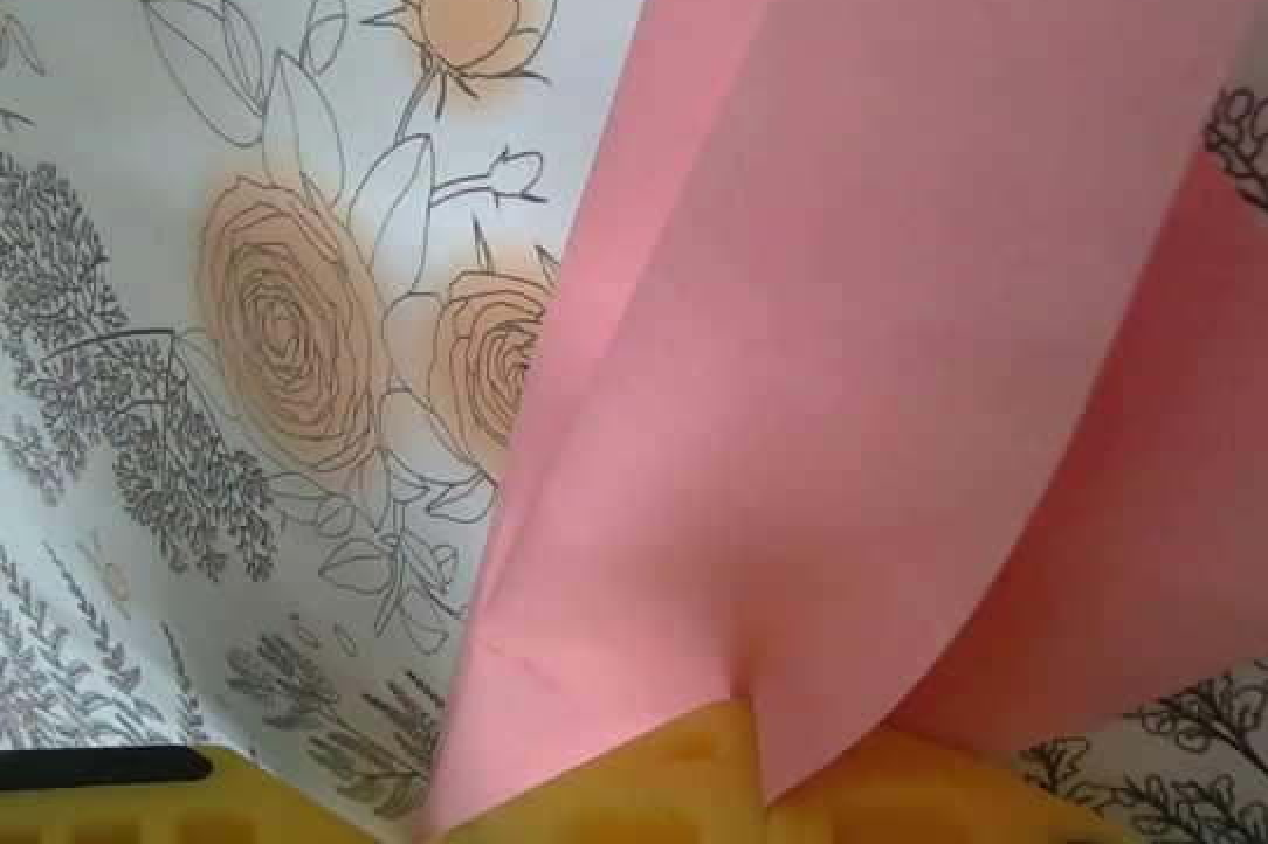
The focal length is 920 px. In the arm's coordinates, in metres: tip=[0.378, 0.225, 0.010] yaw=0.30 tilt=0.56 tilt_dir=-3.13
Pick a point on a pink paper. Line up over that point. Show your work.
Pink paper: pixel (803, 459)
Going straight down, the gripper lands at: (771, 737)
Gap right in the image ≈ 0.008 m
Gap up in the image ≈ 0.035 m
Image right, in the arm's axes = (cos(yaw), sin(yaw)) = (cos(0.30), sin(0.30)) = (0.955, 0.296)
Image up, in the arm's axes = (-sin(yaw), cos(yaw)) = (-0.296, 0.955)
Move = gap right · image right + gap up · image up = 0.008 · (0.955, 0.296) + 0.035 · (-0.296, 0.955) = (-0.003, 0.036) m
Goal = tip + move = (0.378, 0.225) + (-0.003, 0.036) = (0.375, 0.261) m
Length of the move = √((-0.003)² + 0.036²) = 0.036 m
Lined up before moving (within 0.02 m)? 0.036 ≥ 0.02, so no
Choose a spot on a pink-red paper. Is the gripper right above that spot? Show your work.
Pink-red paper: pixel (927, 61)
Going straight down, the gripper lands at: (771, 737)
Gap right in the image ≈ 0.017 m
Gap up in the image ≈ 0.065 m
Image right, in the arm's axes = (cos(yaw), sin(yaw)) = (cos(0.30), sin(0.30)) = (0.955, 0.296)
Image up, in the arm's axes = (-sin(yaw), cos(yaw)) = (-0.296, 0.955)
Move = gap right · image right + gap up · image up = 0.017 · (0.955, 0.296) + 0.065 · (-0.296, 0.955) = (-0.003, 0.067) m
Goal = tip + move = (0.378, 0.225) + (-0.003, 0.067) = (0.375, 0.292) m
Length of the move = √((-0.003)² + 0.067²) = 0.067 m
Lined up (within 0.02 m)? 0.067 ≥ 0.02, so no
